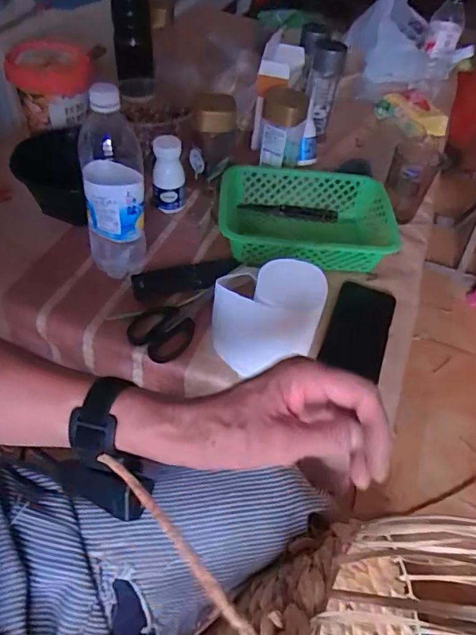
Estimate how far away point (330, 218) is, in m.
0.693
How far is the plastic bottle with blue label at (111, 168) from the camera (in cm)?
59.4
